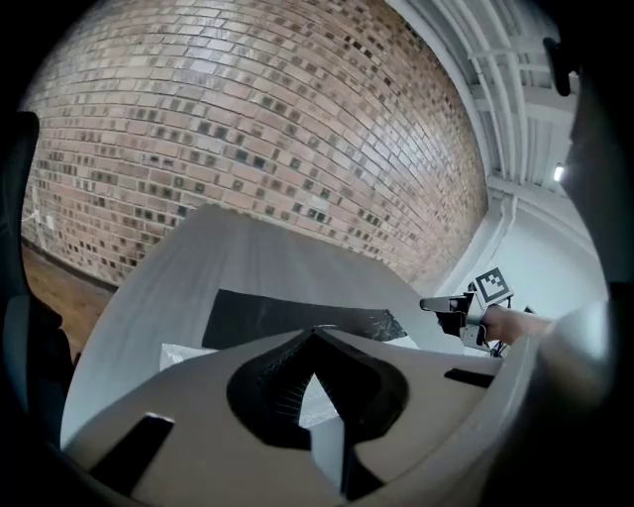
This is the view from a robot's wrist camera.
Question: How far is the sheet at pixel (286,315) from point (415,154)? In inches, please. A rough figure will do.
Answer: 44 in.

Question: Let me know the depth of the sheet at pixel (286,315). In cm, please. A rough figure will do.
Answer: 27 cm.

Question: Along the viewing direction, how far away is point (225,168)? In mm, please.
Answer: 500 mm.

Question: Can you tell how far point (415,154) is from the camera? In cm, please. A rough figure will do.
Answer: 75 cm.

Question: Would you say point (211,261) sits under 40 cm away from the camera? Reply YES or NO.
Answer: YES.

